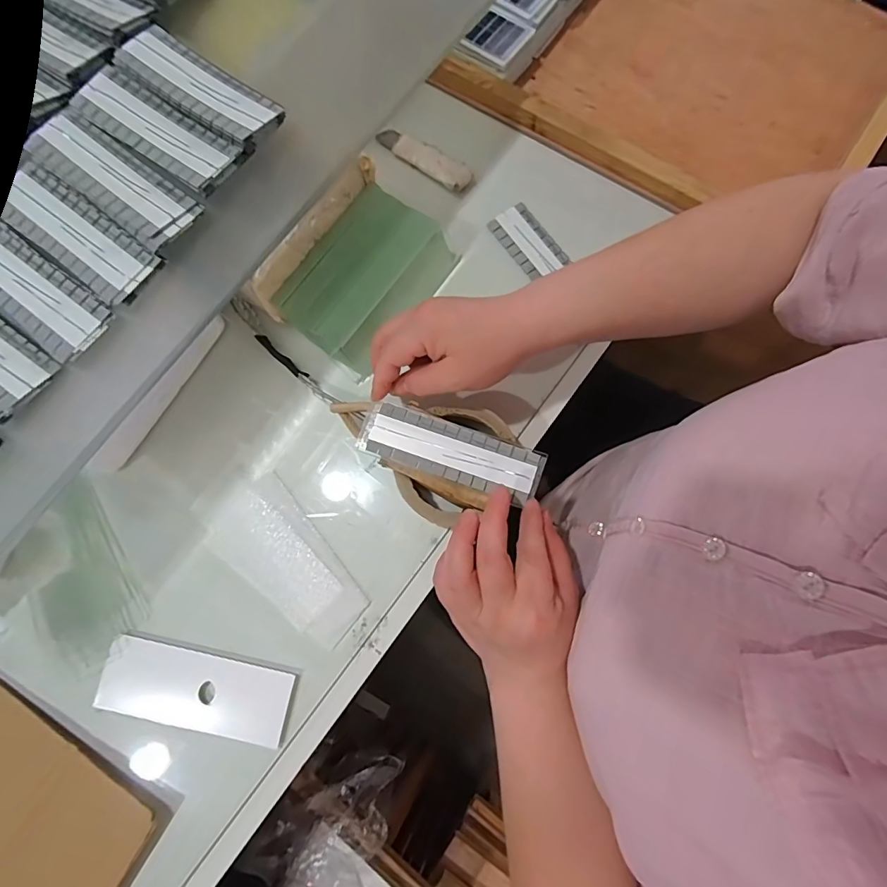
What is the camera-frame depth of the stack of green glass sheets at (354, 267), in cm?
40.4
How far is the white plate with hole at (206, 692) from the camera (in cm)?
35.8
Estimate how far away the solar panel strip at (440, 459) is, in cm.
35.0
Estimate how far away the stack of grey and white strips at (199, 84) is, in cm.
32.4
